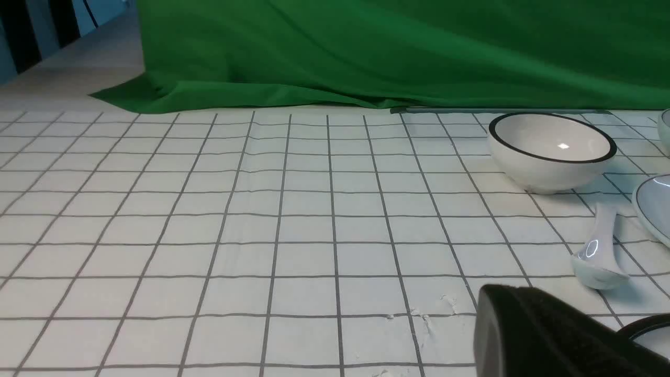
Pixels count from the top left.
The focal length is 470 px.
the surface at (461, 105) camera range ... 64 cm
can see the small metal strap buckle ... no
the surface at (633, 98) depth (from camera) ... 65 cm
